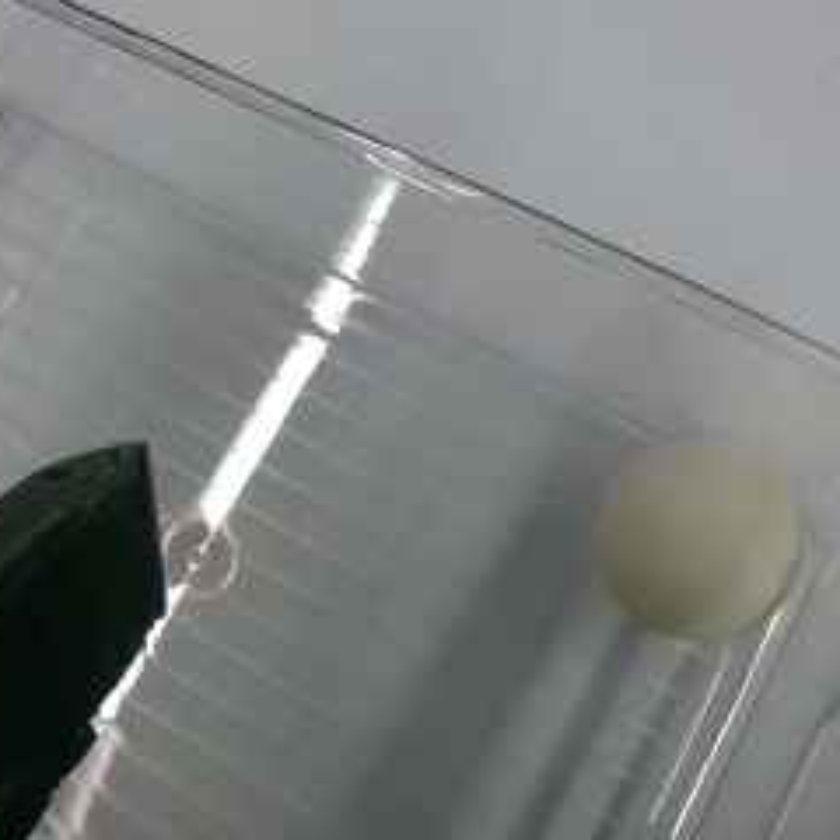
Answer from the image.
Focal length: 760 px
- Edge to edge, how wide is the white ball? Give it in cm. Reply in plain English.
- The breadth of the white ball is about 5 centimeters.
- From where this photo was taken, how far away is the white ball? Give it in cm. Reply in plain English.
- The white ball is at a depth of 18 centimeters.
